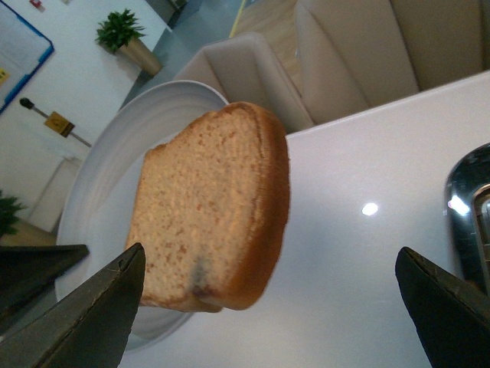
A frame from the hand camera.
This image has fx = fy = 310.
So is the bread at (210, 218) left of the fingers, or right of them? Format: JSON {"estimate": "left"}
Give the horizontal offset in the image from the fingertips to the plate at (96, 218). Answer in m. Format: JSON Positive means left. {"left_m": 0.142}
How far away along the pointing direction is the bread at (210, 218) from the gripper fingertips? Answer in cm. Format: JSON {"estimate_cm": 3.8}
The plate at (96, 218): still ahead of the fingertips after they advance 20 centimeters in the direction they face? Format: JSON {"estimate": false}
